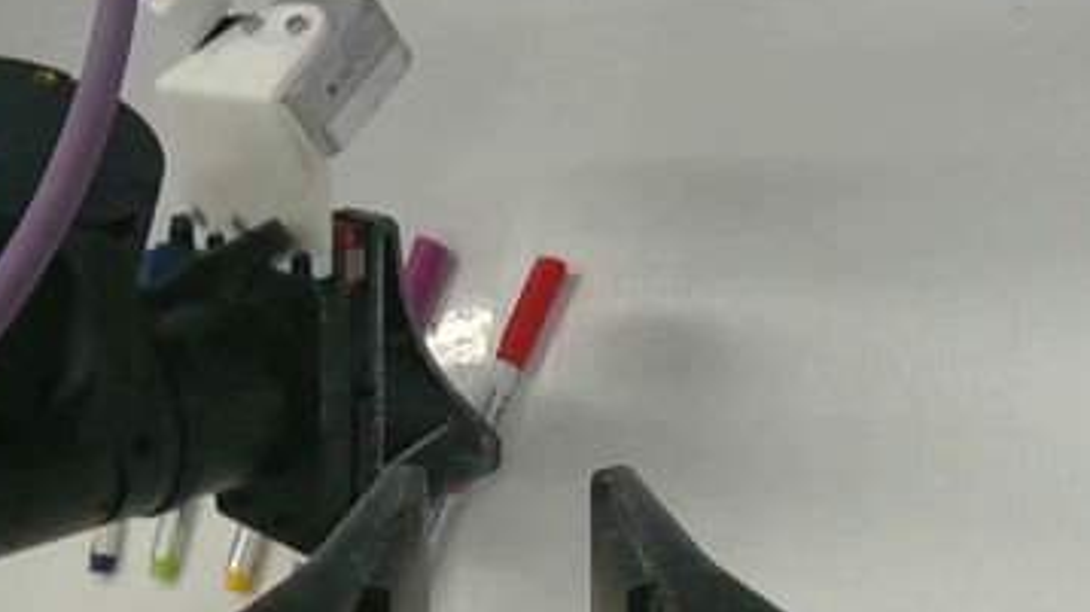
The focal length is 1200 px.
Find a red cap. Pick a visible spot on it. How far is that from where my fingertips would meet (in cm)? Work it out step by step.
Where the fingertips would meet: pixel (507, 490), depth ≈ 15.0 cm
Red cap: pixel (546, 278), depth ≈ 43.6 cm
Ahead = object depth − fingertip depth = 43.6 − 15.0 = 28.6 cm
Right of the fingertips ≈ 1.2 cm
Down from the fingertips ≈ -4.7 cm
Straight-line distance = √(ahead² + right² + down²) = √(28.6² + 1.2² + (-4.7)²) = 29.0 cm
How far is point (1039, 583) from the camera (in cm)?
34.5
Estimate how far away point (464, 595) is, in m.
0.42
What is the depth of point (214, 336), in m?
0.31
